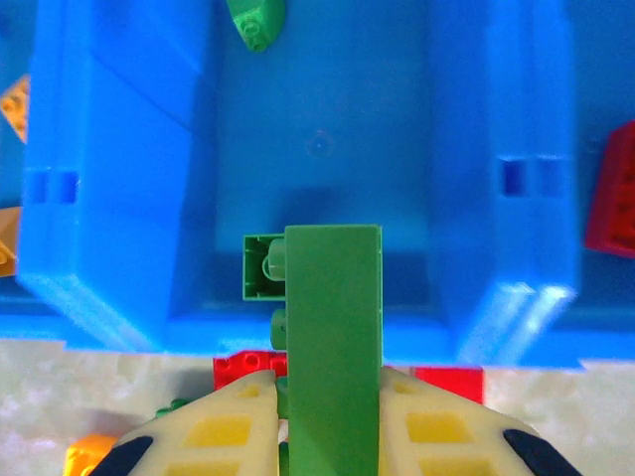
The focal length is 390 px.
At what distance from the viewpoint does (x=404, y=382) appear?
8.2cm

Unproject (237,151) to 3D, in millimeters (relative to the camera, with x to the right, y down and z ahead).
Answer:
(-49, -53, 237)

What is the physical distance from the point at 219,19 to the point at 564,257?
0.234m

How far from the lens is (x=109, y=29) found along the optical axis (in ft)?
0.474

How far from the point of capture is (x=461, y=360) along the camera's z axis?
15.6 centimetres

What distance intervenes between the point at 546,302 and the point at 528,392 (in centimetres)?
12.5

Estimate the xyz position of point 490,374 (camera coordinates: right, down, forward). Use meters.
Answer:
(0.095, 0.075, 0.211)

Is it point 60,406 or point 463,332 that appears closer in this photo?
point 463,332

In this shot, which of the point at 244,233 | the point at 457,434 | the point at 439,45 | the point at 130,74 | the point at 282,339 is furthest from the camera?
the point at 244,233

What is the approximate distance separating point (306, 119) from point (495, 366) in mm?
166

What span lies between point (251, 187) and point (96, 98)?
0.349ft

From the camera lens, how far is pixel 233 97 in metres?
0.240

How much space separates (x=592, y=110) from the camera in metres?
0.212

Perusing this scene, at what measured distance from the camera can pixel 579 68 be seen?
21.5 centimetres

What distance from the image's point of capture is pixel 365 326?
89mm

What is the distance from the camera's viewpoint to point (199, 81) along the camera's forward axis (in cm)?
21.7

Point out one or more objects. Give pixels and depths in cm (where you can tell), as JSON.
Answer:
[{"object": "small green brick", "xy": [259, 266]}, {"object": "red brick", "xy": [610, 195], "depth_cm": 19.1}, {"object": "long green brick", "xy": [332, 318], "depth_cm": 9.0}]

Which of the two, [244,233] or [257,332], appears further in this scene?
[244,233]
